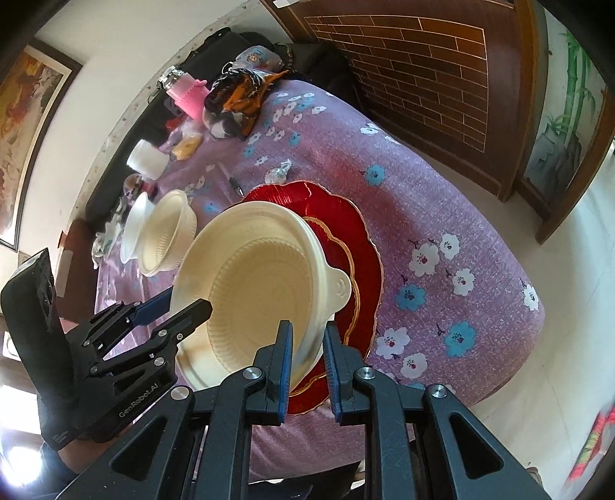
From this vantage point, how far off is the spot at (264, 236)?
about 186 millimetres
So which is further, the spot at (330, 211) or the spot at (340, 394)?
the spot at (330, 211)
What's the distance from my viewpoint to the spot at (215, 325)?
about 193 millimetres
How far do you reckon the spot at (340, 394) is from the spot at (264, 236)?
about 139 millimetres
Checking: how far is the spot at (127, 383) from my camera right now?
about 97 millimetres
